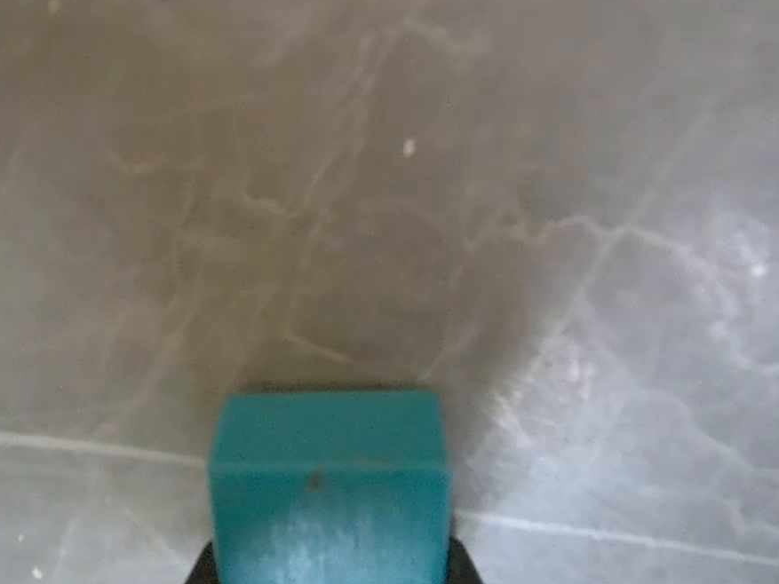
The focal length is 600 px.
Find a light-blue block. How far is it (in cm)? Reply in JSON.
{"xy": [330, 476], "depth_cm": 7.1}
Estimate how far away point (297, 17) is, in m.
0.068
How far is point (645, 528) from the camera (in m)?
0.091
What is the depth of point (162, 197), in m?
0.077
